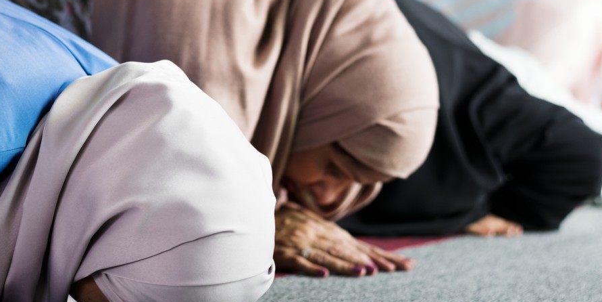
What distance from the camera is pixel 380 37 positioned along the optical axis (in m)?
1.57

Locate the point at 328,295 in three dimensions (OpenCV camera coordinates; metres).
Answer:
(0.04, 0.21, 1.34)

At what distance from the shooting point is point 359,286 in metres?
1.42

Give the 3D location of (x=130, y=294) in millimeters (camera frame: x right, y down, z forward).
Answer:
(-185, 156, 1001)

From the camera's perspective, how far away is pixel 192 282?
98 centimetres

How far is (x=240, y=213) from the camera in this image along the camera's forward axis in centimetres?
99

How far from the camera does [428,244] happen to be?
6.07 feet

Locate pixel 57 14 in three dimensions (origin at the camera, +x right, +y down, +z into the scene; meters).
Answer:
(-0.44, -0.25, 1.65)

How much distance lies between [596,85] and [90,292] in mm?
2374

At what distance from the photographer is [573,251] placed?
6.03 feet

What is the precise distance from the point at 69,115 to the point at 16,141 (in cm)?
6

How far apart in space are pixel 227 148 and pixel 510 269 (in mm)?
784

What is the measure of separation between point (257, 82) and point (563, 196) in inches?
34.6

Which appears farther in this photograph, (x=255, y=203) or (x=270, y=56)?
(x=270, y=56)

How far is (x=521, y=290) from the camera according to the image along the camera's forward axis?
1.46m

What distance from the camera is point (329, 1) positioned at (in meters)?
1.60

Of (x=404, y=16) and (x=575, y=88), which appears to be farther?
(x=575, y=88)

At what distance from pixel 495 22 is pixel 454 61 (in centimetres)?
122

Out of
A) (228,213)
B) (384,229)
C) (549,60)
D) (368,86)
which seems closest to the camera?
(228,213)

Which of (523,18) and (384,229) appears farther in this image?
(523,18)

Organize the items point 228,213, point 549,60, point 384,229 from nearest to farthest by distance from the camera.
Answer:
point 228,213 → point 384,229 → point 549,60

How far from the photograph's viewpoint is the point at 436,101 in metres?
1.60

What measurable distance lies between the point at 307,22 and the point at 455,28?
69 centimetres
